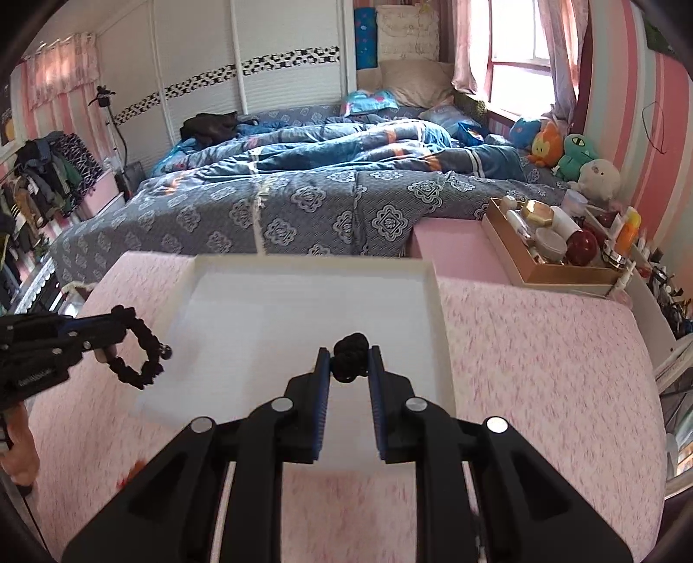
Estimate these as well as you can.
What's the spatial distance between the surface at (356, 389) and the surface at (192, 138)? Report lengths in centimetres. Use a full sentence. Going straight from the surface at (356, 389) to the surface at (192, 138) covers 226 cm.
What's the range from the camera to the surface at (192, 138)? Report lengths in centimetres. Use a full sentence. The estimated depth of the surface at (192, 138) from the camera is 164 cm.
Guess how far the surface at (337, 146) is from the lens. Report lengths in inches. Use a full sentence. The surface at (337, 146) sits 42 in from the camera.
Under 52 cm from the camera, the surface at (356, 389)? Yep.
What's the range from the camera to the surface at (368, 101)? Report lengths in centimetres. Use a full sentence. In this image, the depth of the surface at (368, 101) is roughly 171 cm.
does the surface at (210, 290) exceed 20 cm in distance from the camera Yep.
